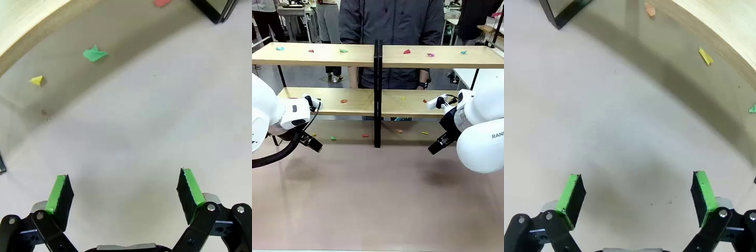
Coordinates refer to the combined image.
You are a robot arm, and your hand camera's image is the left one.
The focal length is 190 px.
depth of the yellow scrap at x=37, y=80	23.3 centimeters
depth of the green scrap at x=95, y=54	21.8 centimeters
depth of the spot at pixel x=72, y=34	22.6 centimeters
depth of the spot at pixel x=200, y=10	19.3 centimeters
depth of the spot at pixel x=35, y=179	23.0 centimeters
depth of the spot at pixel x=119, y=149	21.0 centimeters
